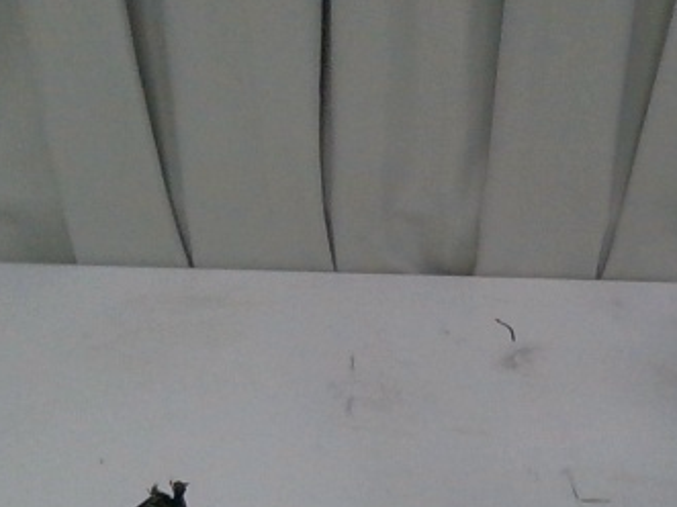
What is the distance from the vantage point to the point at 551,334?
609 mm

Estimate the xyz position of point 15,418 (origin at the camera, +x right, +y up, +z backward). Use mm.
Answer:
(-206, -106, -541)

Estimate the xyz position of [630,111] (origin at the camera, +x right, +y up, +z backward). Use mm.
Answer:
(219, 107, -601)

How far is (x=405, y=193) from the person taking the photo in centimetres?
65.5

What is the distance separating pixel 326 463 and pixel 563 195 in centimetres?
29.2

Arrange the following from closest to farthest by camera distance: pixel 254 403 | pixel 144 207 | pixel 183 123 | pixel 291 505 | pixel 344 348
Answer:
pixel 291 505 → pixel 254 403 → pixel 344 348 → pixel 183 123 → pixel 144 207

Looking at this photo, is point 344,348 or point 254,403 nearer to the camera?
point 254,403

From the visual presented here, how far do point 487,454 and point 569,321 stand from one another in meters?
0.178

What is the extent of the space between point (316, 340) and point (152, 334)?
12.2 cm

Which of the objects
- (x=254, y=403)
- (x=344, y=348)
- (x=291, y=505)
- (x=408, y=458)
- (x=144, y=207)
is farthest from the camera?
(x=144, y=207)

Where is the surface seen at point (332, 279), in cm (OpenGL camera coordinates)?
(-0.4, -2.2, -69.8)

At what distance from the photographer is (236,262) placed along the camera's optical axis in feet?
2.325

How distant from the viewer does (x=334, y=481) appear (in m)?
0.472

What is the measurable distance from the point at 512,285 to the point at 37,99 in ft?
1.303

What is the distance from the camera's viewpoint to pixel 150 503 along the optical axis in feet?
0.312

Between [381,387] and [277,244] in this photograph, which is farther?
[277,244]

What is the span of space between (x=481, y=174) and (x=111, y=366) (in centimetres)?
30.9

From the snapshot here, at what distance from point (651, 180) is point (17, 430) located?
485 mm

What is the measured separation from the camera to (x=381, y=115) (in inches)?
24.37

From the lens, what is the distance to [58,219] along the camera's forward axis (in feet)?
2.340

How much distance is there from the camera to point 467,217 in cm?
66.5

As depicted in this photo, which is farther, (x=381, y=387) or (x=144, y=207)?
(x=144, y=207)

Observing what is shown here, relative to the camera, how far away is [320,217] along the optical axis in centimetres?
67.2
